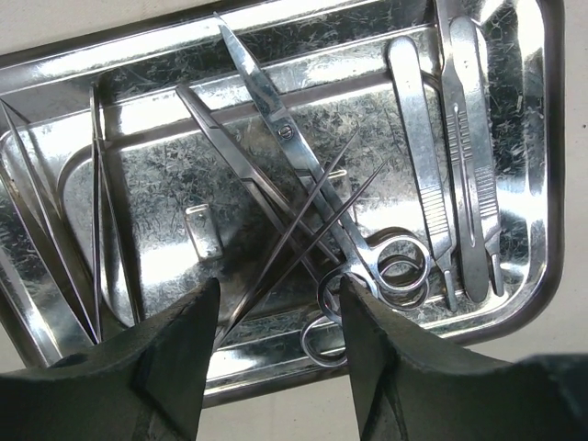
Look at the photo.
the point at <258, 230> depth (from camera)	0.157 meters
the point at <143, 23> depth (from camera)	0.129 meters
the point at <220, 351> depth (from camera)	0.175 meters
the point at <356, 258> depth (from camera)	0.162 meters
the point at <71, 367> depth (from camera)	0.065 meters
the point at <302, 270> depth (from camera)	0.163 meters
